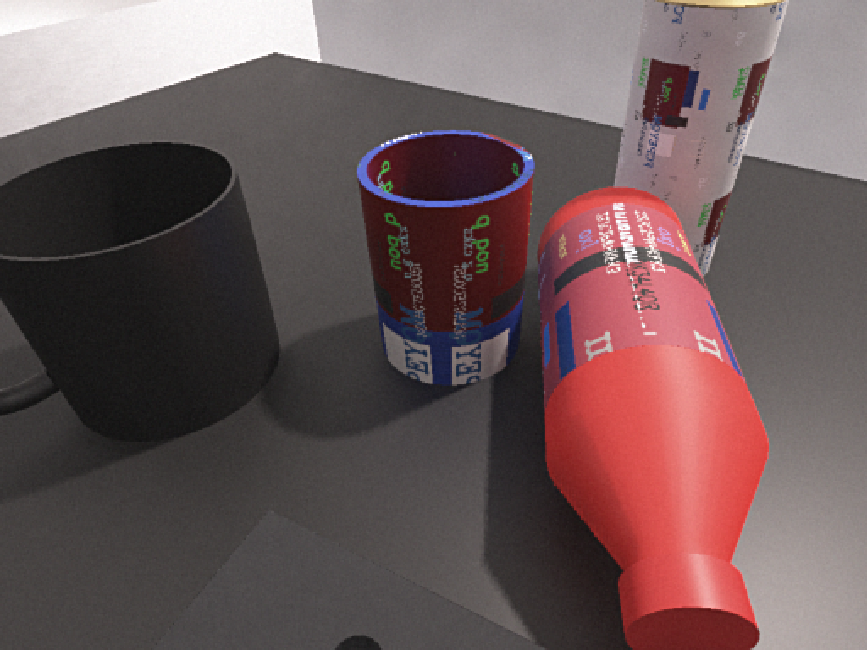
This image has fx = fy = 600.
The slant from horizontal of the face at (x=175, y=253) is 90°.
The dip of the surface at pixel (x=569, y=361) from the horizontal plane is 53°.
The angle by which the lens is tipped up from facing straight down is 51°.
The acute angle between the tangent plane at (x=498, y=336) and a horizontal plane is 89°.
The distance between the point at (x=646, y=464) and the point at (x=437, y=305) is 100 mm.
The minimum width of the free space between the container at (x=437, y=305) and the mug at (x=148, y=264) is 45 mm.
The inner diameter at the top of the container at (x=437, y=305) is 60 mm.
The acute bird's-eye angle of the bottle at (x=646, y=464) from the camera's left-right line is 84°.
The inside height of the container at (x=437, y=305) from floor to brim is 80 mm.
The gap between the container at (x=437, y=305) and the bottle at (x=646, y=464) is 6 mm.
